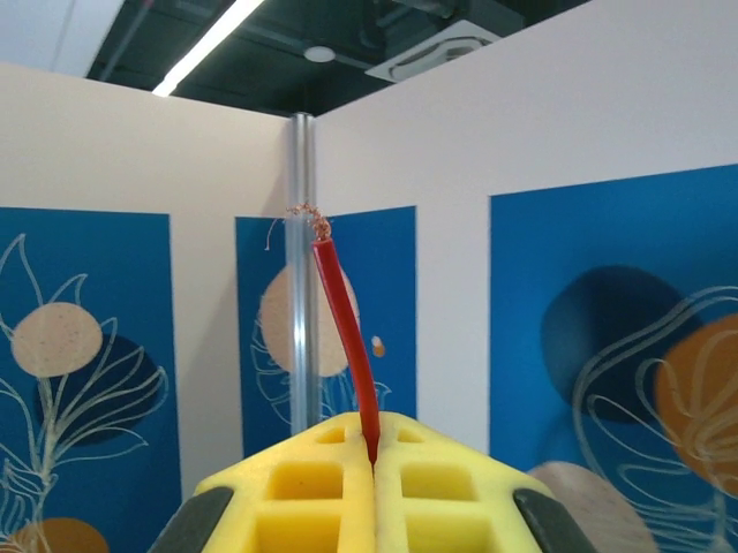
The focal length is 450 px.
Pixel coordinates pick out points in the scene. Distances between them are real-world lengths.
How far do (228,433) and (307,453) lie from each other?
0.783m

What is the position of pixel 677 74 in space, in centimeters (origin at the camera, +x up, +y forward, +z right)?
(18.3, 40.6, 28.1)

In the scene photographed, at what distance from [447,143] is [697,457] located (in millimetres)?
441

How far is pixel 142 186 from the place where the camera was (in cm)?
68.9

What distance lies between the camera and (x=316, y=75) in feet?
12.536

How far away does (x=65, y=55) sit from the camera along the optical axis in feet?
9.172

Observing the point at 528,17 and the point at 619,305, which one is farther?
the point at 528,17

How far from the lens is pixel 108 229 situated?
0.660 meters

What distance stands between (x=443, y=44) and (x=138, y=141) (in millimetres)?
2701

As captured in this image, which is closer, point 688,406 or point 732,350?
point 732,350

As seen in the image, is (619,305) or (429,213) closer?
(619,305)

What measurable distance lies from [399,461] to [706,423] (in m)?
0.448

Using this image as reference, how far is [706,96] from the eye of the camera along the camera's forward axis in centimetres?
39.0

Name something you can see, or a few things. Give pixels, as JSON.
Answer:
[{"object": "red cable", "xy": [346, 333]}]

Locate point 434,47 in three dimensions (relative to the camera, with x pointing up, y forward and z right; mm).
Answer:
(1489, 2930, 439)

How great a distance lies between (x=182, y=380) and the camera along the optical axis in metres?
0.731

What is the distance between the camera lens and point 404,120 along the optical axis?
2.194ft

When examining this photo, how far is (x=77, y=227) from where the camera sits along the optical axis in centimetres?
63.6
